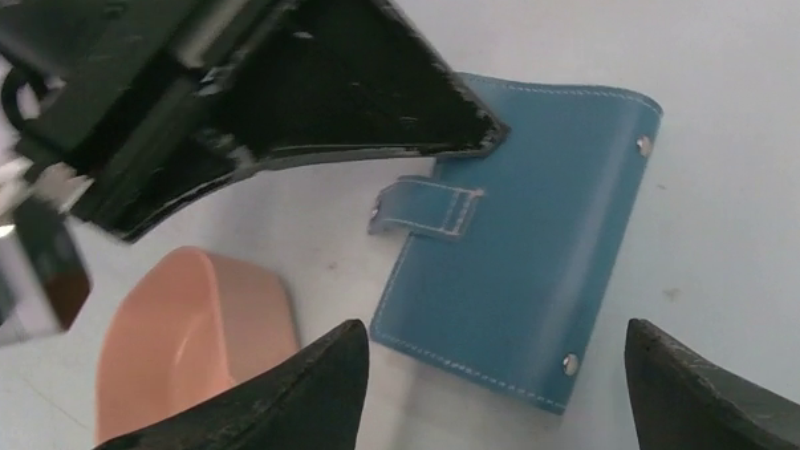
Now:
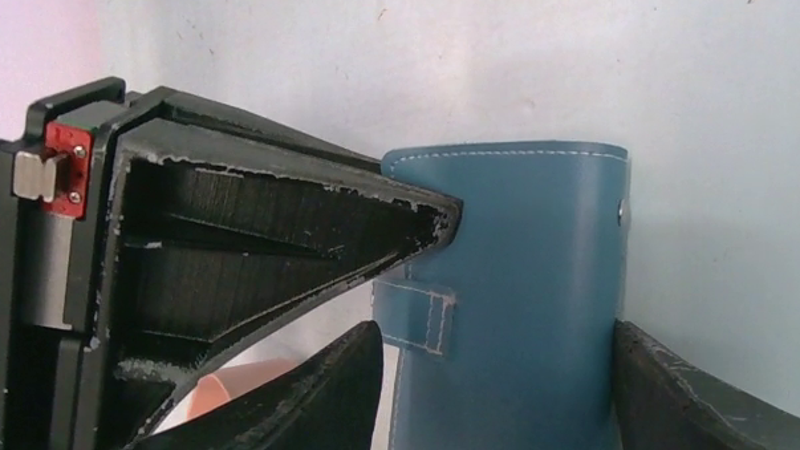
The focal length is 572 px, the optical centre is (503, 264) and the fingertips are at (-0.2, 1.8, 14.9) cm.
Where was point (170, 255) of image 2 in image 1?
[309, 52]
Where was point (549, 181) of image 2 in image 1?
[595, 118]
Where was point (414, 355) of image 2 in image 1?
[423, 242]
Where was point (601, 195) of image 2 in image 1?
[632, 139]
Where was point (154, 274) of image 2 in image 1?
[289, 61]
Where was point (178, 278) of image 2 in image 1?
[298, 77]
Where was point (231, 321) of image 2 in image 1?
[301, 139]
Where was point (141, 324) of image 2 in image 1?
[250, 98]
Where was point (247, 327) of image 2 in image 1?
[312, 149]
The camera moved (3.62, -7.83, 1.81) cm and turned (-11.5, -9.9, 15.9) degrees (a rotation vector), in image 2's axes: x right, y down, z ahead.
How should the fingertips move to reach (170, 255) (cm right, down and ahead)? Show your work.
Same point in image 1: (309, 52)
Lens distortion: small
Corrected for the turn = (309, 52) rotated by (11.5, 9.9, -15.9) degrees = (333, -21)
Shift in y = -21 − 255 = -276 px
Pixels from centre = -21 − 264 = -285 px
Depth = (focal length × move down − pixels from centre × move ahead) ÷ shift = (572 × (-7.83) − (-285) × 1.81) ÷ (-276) = (-4478.76 − (-515.85)) ÷ (-276) = -3962.91 ÷ (-276) = 14.4 cm
Right of the camera = (x − centre x) × depth ÷ focal length = (170 − 503) × 14.4 ÷ 572 = -8.4 cm
Down from the camera = (y − centre y) × depth ÷ focal length = (255 − 264) × 14.4 ÷ 572 = -0.2 cm
Offset = (right, down, depth) − fingertips = (-8.4, -0.2, 14.4) − (-0.2, 1.8, 14.9) = (-8.2, -2.0, -0.5) cm
Would closing now pinch that exact spot? no
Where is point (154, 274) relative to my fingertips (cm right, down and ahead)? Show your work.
Same point in image 1: (289, 61)
Lens distortion: small
Corrected for the turn = (289, 61) rotated by (11.5, 9.9, -15.9) degrees = (318, -5)
Shift in y = -5 − 274 = -279 px
Pixels from centre = -5 − 264 = -269 px
Depth = (focal length × move down − pixels from centre × move ahead) ÷ shift = (572 × (-7.83) − (-269) × 1.81) ÷ (-279) = (-4478.76 − (-486.89)) ÷ (-279) = -3991.87 ÷ (-279) = 14.3 cm
Right of the camera = (x − centre x) × depth ÷ focal length = (154 − 503) × 14.3 ÷ 572 = -8.7 cm
Down from the camera = (y − centre y) × depth ÷ focal length = (274 − 264) × 14.3 ÷ 572 = 0.2 cm
Offset = (right, down, depth) − fingertips = (-8.7, 0.2, 14.3) − (-0.2, 1.8, 14.9) = (-8.5, -1.6, -0.6) cm
Would closing now pinch that exact spot? no
